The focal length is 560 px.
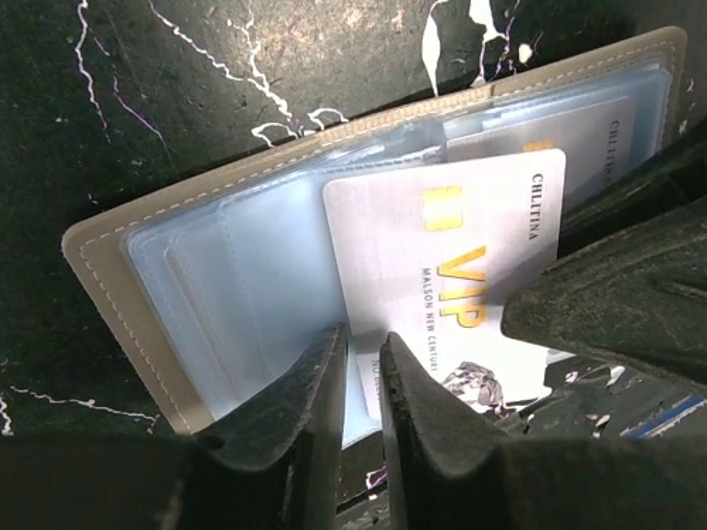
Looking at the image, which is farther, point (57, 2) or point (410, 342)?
point (410, 342)

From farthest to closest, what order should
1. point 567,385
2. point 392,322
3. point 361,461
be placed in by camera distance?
point 567,385 > point 361,461 > point 392,322

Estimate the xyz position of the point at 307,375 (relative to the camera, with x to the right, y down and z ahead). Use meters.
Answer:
(-0.009, 0.021, 0.106)

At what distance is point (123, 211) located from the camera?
117 millimetres

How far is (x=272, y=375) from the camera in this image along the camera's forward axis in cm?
15.0

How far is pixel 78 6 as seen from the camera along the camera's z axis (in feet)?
0.32

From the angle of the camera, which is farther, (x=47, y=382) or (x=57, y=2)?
(x=47, y=382)

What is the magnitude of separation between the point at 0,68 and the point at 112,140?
21 millimetres

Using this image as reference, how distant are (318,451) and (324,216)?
60 millimetres

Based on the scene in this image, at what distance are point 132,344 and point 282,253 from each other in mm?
42

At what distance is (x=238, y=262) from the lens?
0.13m

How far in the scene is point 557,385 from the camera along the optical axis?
226 millimetres

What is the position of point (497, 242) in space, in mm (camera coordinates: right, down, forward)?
(35, -5, 134)

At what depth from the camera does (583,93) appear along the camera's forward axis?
0.464ft

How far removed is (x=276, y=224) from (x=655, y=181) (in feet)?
0.28

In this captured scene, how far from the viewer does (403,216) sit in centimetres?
12.9

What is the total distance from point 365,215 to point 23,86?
0.07 m

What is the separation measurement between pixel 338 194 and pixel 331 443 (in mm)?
54

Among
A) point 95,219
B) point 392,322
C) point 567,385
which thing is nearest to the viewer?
point 95,219

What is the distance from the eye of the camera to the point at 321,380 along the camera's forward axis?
10.2 centimetres

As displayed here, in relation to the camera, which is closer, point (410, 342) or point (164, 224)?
point (164, 224)

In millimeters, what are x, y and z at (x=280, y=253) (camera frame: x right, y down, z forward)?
(-17, -3, 133)

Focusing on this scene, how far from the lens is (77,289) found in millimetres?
124
